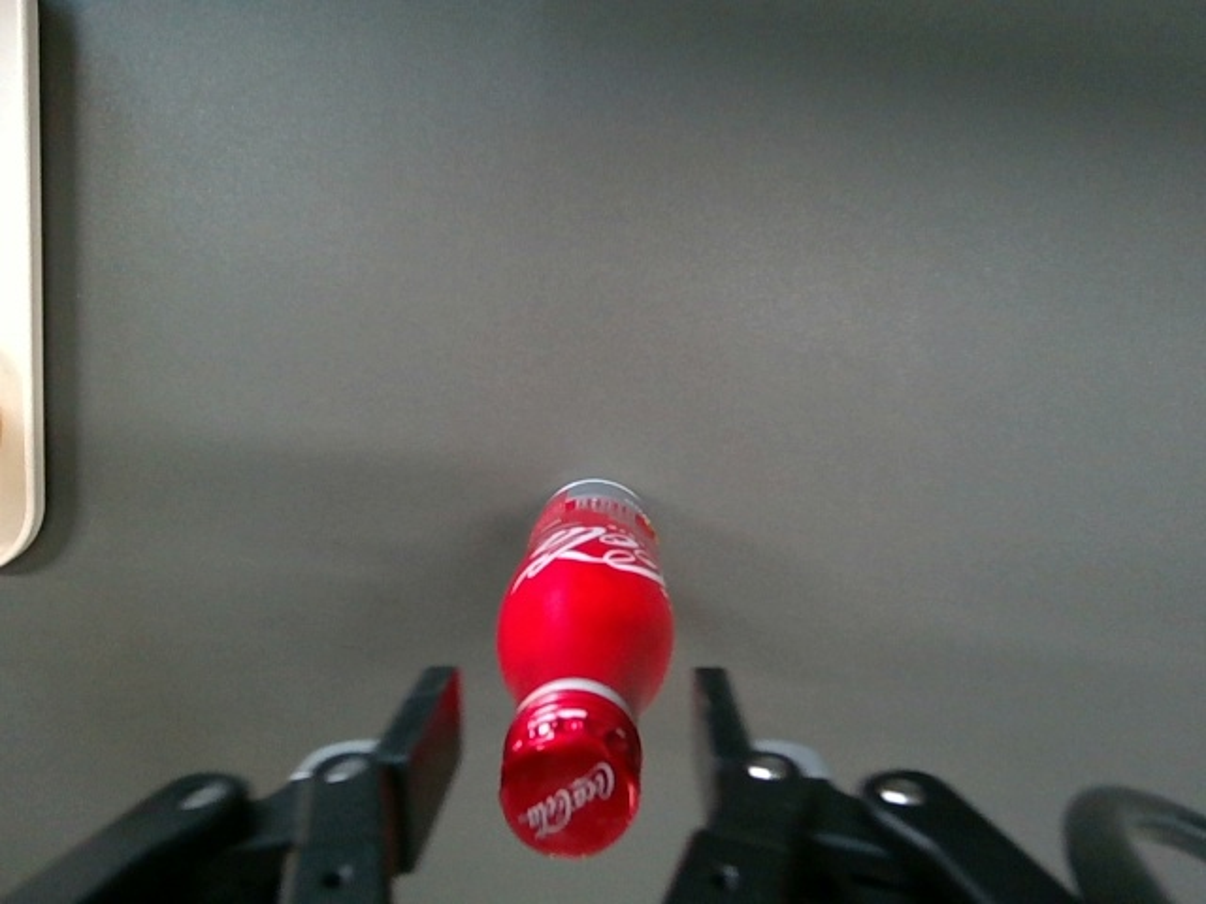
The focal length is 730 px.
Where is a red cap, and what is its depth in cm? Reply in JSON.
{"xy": [571, 754], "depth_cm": 13.1}
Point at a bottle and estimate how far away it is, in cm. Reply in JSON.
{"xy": [585, 616], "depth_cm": 17.2}
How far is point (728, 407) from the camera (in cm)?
30.8
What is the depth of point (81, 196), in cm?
29.4
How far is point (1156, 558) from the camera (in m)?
0.319
